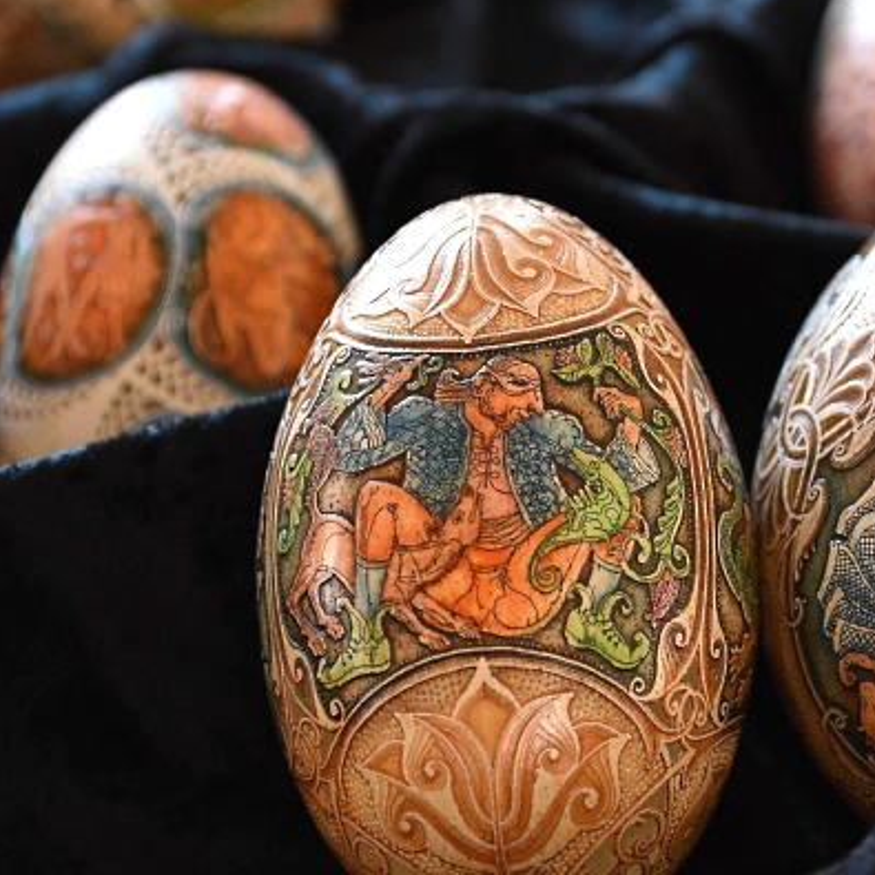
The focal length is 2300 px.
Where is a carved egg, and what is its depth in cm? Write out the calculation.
Location: (506, 561)
Opposite edges: (486, 196), (519, 867)
Size in the image = √((519 - 486)² + (867 - 196)²) = 672 px
Real size ≈ 7.9 cm
Depth = focal length · real size / size in the image = 2300 · 7.9 / 672 = 27.0 cm
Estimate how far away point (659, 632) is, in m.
0.271
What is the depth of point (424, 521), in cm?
26.5
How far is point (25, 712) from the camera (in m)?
0.295
